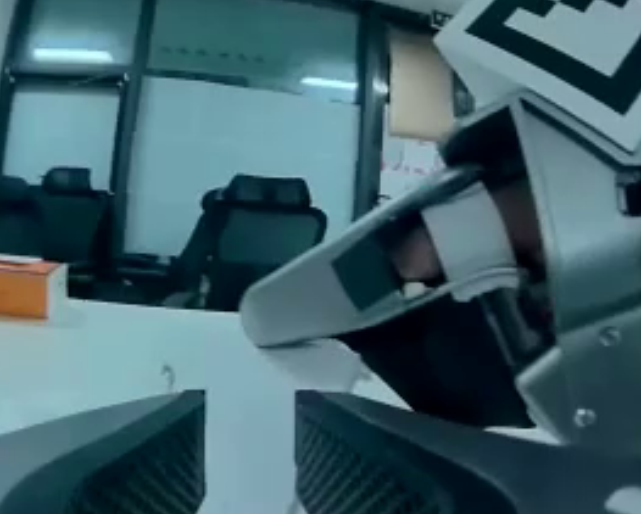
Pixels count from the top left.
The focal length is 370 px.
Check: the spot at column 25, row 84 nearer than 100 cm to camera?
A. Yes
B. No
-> B.
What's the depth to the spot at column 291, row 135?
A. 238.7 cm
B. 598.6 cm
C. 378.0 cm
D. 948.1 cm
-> A.
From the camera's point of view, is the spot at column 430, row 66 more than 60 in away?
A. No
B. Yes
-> B.
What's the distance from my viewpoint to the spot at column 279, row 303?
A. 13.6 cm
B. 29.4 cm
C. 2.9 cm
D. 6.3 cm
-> A.
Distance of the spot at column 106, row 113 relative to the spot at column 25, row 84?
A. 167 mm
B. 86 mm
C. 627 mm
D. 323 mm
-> C.
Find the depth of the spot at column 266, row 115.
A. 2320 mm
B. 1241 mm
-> A.
